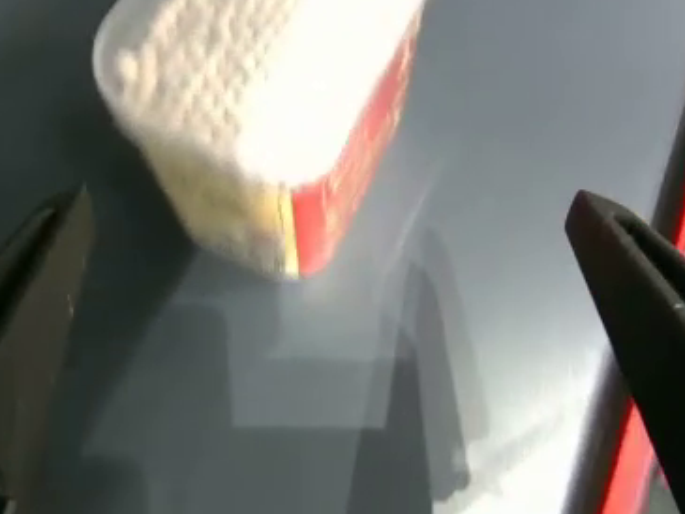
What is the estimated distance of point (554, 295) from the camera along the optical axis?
0.656 ft

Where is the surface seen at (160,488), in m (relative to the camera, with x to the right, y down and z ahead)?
(-0.055, 0.070, 0.184)

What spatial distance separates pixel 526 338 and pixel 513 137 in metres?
0.068

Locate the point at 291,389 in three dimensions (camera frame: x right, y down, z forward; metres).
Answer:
(-0.016, 0.041, 0.192)

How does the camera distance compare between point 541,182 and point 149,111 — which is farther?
point 541,182

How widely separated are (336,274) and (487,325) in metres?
0.049

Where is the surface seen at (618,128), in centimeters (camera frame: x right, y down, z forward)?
(9.1, -4.3, 21.4)

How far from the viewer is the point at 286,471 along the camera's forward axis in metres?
0.184

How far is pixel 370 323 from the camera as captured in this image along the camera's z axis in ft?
0.649

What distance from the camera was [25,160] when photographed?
22.6 centimetres

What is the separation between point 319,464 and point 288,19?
0.406ft

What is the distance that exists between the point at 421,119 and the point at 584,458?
0.393ft

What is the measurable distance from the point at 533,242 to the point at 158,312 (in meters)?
0.124

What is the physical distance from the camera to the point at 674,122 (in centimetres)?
21.5

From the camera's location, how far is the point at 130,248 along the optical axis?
210 mm

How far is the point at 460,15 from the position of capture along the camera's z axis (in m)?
0.234

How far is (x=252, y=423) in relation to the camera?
18.9 cm

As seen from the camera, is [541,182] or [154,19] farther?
[541,182]

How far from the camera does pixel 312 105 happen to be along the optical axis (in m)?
0.135

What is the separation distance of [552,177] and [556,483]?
3.73 inches
